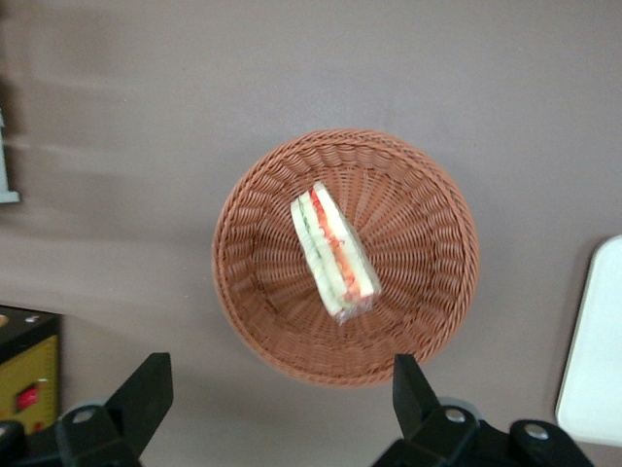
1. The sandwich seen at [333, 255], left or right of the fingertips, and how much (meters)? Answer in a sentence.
In the left-right direction, the sandwich seen at [333, 255] is displaced from the claw by 0.033 metres right.
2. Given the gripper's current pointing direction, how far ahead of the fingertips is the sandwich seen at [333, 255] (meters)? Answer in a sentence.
Moving straight along its axis, the tool tip reaches the level of the sandwich seen at [333, 255] after 0.209 metres.
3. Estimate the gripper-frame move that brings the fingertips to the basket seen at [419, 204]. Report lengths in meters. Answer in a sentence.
For the jaws to reach the basket seen at [419, 204], they need to travel 0.138 metres right, 0.045 metres up and 0.290 metres forward.
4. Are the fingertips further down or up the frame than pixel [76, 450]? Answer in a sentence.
The fingertips are further up in the frame.
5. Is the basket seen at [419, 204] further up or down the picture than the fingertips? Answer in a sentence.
The basket seen at [419, 204] is further up in the picture.
